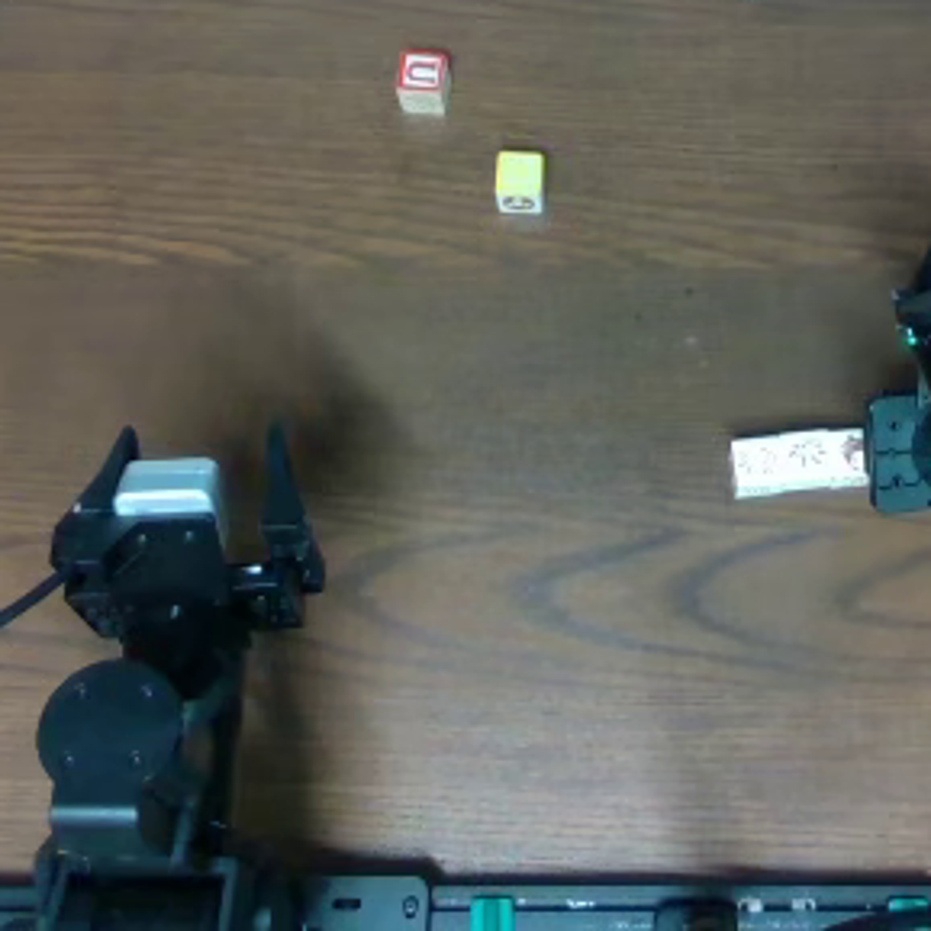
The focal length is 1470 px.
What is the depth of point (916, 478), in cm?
80.6
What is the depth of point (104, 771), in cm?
58.4
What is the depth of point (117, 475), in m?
0.73
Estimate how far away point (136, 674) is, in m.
0.60
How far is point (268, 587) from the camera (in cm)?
69.1
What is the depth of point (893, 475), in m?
0.81
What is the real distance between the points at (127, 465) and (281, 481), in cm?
9.1
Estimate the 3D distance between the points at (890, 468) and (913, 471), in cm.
1.3
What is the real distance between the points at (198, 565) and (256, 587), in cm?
3.1
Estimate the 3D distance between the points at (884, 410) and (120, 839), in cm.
43.5
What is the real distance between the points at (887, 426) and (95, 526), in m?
0.41
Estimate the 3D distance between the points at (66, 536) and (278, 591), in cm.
10.4
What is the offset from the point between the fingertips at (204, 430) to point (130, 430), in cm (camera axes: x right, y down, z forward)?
-3.4, -0.1, -1.2
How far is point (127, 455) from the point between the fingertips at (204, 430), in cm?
4.0
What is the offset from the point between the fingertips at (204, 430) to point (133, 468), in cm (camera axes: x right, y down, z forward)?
-3.5, 2.0, -0.5
